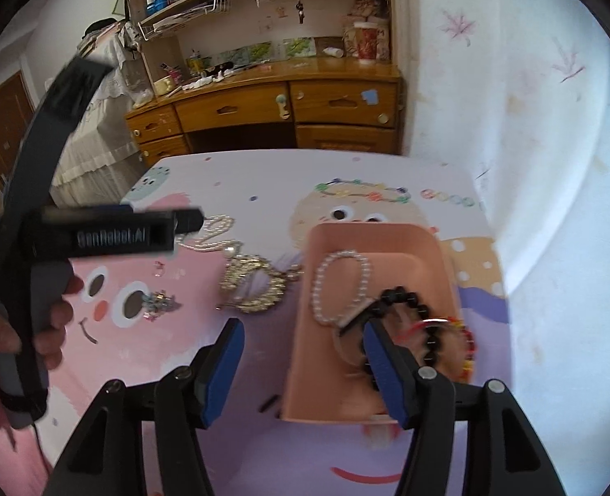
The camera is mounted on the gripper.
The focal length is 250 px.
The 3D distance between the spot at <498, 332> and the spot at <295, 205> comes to 29.2 centimeters.
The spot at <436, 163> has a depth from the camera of 37.3 centimeters.
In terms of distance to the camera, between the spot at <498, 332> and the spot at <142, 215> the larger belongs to the spot at <498, 332>.
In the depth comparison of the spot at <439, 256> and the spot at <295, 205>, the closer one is the spot at <439, 256>.
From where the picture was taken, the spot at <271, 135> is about 85.7 centimeters away.
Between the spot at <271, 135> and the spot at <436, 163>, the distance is 65.5 centimeters.
